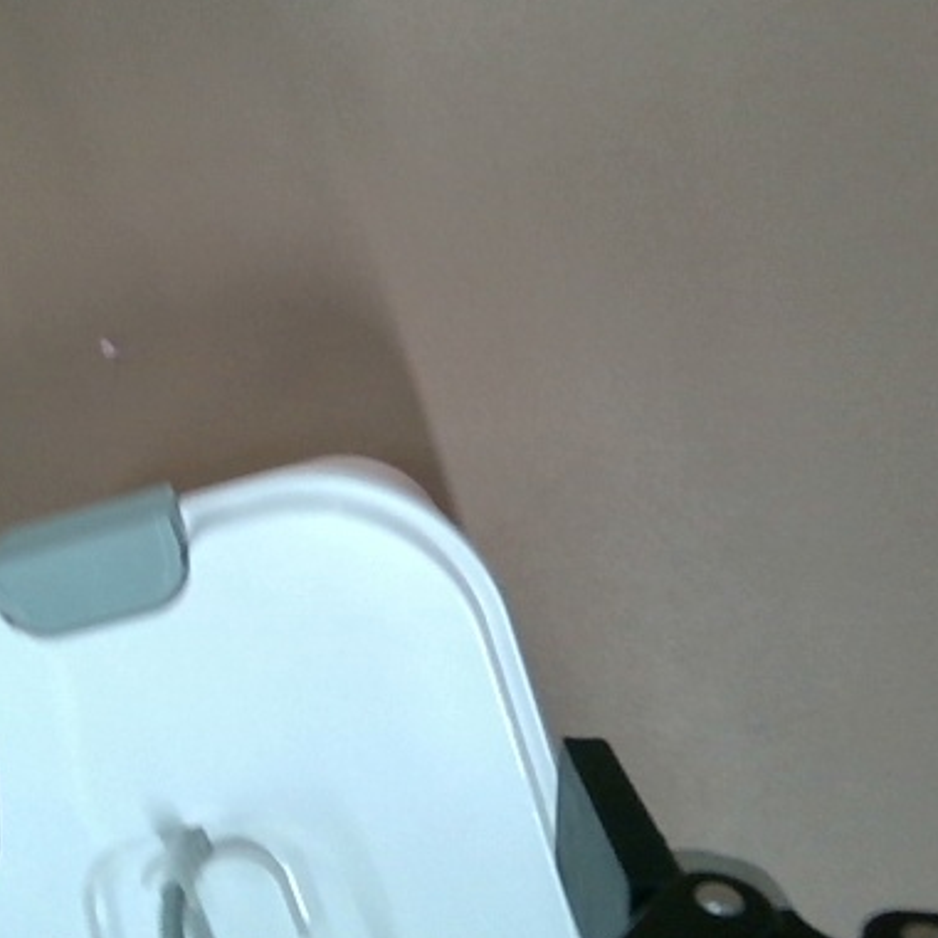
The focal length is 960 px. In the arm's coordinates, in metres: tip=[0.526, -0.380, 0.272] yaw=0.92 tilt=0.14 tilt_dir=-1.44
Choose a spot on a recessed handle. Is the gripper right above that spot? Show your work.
Recessed handle: pixel (230, 912)
Going straight down, the gripper lands at: (344, 559)
Offset right in the picture ≈ -0.041 m
Offset up in the picture ≈ -0.126 m
Picture right, in the arm's axes = (cos(yaw), sin(yaw)) = (cos(0.92), sin(0.92)) = (0.606, 0.796)
Picture up, in the arm's axes = (-sin(yaw), cos(yaw)) = (-0.796, 0.606)
Move = offset right × picture right + offset up × picture up = -0.041 × (0.606, 0.796) + (-0.126) × (-0.796, 0.606) = (0.075, -0.109) m
Target = tip + move = (0.526, -0.380) + (0.075, -0.109) = (0.601, -0.489) m
Distance to move = √(0.075² + (-0.109)²) = 0.132 m
Lined up (within 0.02 m)? 0.132 ≥ 0.02, so no
